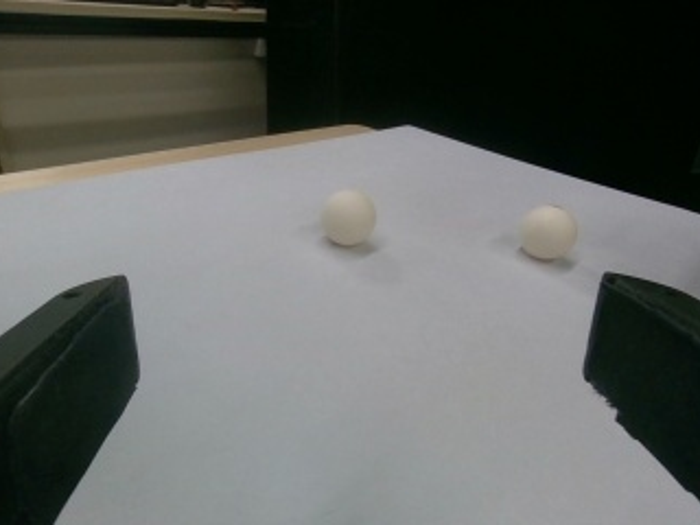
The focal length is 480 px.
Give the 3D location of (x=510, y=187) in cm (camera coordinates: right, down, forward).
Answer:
(16.6, -7.9, 50.9)

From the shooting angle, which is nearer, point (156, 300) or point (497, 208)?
point (156, 300)

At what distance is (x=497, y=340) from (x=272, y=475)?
0.498 ft

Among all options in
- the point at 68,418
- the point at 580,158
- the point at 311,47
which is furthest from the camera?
the point at 311,47

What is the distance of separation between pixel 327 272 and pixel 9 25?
1.308 meters

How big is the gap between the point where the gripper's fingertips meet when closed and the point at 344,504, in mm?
101

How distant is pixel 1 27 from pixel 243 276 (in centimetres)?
128.6

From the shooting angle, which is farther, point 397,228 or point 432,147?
point 432,147

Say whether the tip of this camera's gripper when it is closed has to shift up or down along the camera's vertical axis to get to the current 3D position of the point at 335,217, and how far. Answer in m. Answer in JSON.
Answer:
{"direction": "up", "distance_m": 0.038}

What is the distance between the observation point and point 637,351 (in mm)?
76

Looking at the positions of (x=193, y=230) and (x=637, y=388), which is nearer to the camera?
(x=637, y=388)

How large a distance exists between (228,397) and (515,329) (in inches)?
6.68

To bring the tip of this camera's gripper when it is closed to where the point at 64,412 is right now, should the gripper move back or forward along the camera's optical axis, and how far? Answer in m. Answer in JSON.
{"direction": "back", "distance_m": 0.051}

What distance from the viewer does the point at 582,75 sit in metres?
0.878

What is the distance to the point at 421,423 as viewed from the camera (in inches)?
8.38

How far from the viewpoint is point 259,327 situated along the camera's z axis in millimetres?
255

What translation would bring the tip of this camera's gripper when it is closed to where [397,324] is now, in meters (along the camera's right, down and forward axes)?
(0.025, 0.028, 0.159)

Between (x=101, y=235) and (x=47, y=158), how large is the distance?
127.5cm

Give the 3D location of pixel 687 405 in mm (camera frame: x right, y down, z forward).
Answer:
(46, 19, 68)

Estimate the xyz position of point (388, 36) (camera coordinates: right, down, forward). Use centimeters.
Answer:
(9.7, -58.9, 124.3)

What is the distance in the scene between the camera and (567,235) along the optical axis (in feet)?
1.137

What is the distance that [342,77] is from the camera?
1.423 m

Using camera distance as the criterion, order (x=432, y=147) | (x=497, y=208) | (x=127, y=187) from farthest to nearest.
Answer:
1. (x=432, y=147)
2. (x=497, y=208)
3. (x=127, y=187)

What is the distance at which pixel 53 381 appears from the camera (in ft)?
0.197

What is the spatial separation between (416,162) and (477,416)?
0.372m

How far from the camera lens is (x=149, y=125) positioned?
59.42 inches

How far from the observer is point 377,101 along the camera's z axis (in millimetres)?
1321
